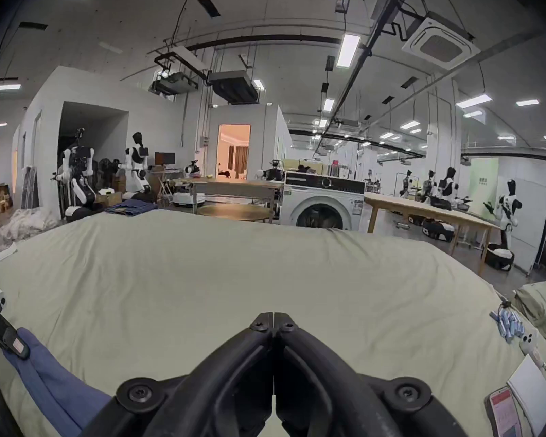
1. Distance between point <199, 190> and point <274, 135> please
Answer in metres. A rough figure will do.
about 5.1 metres
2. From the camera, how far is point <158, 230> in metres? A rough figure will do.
about 0.7 metres
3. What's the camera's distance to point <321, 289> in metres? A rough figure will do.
about 0.4 metres
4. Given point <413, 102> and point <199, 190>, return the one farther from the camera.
point <413, 102>
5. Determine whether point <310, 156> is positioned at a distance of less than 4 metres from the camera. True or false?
false
